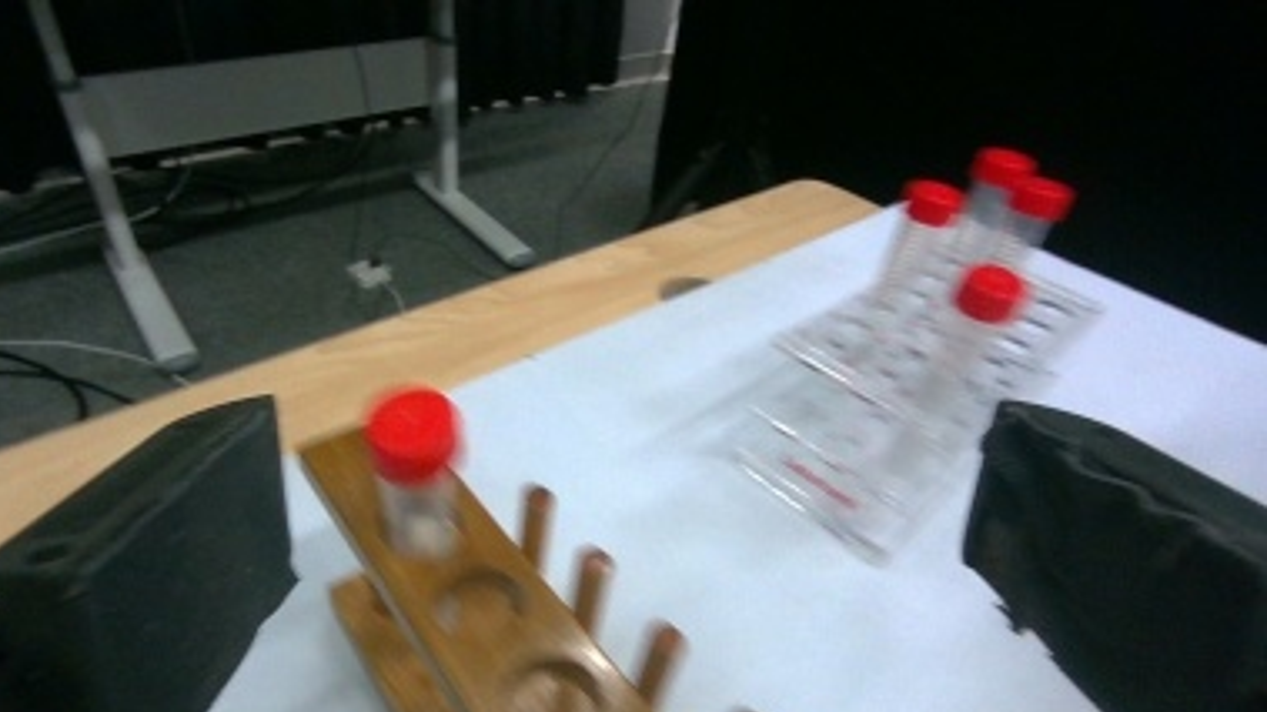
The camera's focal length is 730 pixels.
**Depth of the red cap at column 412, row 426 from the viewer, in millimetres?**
157mm

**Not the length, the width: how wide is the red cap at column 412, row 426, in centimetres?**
1.9cm

